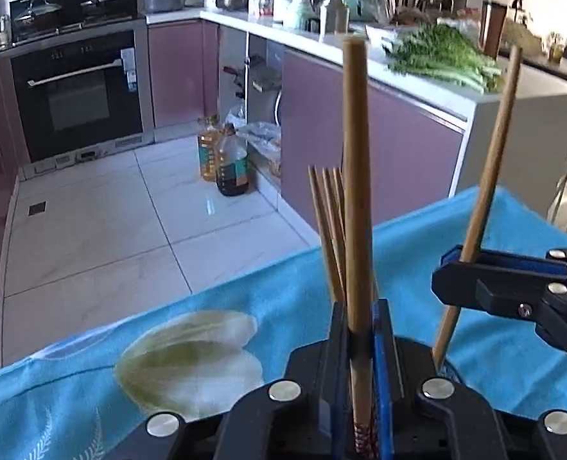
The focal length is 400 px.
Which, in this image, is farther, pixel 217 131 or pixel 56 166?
pixel 56 166

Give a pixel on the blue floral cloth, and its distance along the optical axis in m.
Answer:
(52, 414), 0.259 m

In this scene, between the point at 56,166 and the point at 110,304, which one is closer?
the point at 110,304

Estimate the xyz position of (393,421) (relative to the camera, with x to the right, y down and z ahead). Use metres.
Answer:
(0.021, 0.040, 0.072)

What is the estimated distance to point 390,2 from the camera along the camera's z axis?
1.531m

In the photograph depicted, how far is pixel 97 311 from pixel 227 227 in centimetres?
67.7

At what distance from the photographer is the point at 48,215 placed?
1791mm

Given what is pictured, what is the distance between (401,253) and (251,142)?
55.82 inches

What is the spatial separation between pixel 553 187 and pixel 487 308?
1.194 metres

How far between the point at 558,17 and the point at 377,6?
14.493 feet

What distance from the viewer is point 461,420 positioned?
0.212ft

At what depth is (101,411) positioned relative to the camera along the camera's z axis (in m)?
0.272

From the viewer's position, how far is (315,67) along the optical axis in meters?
1.167

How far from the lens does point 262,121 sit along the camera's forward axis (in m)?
1.784

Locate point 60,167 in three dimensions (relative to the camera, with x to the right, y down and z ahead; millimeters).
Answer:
(-1405, -356, 2150)

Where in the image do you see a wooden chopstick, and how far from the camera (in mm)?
(357, 196), 105 mm

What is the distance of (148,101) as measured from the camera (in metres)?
2.219

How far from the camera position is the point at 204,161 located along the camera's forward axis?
1.960 metres
